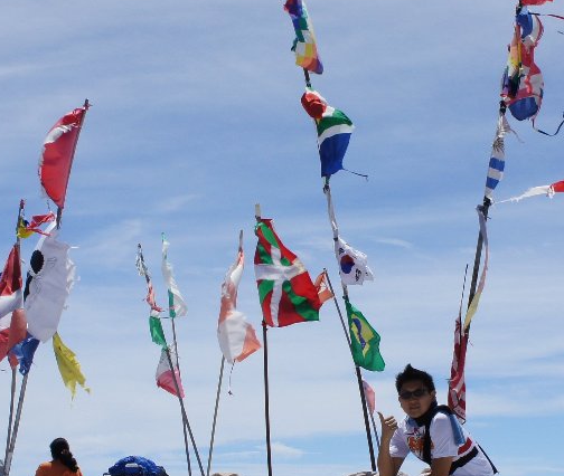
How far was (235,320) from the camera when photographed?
524 inches

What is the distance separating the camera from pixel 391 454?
24.5 feet

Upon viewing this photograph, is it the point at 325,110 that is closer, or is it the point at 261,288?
the point at 261,288

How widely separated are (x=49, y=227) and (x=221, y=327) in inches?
132

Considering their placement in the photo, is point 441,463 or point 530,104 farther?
point 530,104

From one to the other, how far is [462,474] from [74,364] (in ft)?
23.8

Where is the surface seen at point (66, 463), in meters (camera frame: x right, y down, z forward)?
(-2.07, 2.17, 11.64)

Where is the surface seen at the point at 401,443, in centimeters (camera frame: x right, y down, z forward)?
(74, 128, 741)

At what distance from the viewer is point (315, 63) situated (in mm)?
11887

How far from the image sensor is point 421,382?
7.26 meters

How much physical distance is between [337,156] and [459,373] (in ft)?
8.36

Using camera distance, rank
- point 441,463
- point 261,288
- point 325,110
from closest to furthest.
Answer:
point 441,463
point 261,288
point 325,110

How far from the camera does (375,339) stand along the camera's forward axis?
12.0 metres

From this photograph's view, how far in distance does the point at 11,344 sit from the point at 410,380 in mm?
4508

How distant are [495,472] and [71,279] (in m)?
4.31

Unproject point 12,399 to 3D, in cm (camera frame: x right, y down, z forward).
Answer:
(-219, 132, 994)

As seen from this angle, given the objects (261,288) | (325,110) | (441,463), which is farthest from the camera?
(325,110)

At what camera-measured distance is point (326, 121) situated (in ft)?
37.3

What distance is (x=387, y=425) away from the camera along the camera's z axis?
7.76m

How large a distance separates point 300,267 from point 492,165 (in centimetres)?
205

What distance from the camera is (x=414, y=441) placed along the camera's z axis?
23.8 feet

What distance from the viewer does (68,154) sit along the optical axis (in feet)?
35.7
